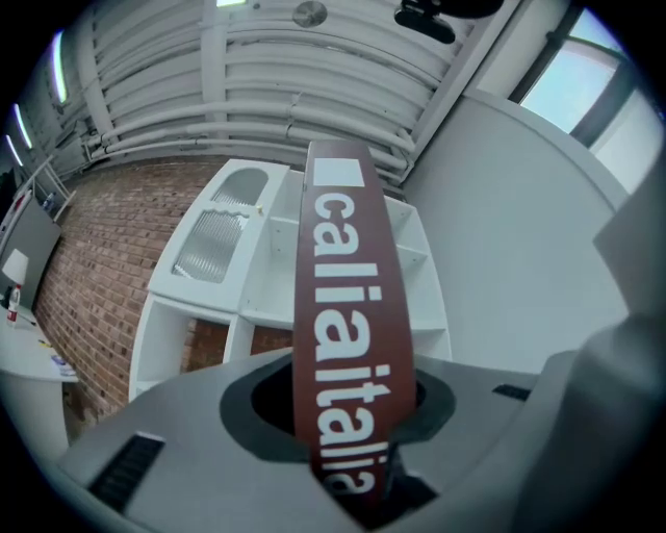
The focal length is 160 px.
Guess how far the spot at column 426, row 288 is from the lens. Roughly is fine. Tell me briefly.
That's 25 inches.

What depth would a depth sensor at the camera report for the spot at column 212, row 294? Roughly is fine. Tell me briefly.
That's 13 inches.

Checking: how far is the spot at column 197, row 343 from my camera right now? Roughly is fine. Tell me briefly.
Estimated at 20 inches.

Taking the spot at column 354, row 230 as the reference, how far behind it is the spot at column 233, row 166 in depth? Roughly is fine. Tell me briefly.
About 19 inches.

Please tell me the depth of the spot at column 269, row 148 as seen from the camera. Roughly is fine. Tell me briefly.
The spot at column 269, row 148 sits about 42 inches away.

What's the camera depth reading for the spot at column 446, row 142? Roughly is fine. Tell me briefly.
The spot at column 446, row 142 sits about 35 inches away.

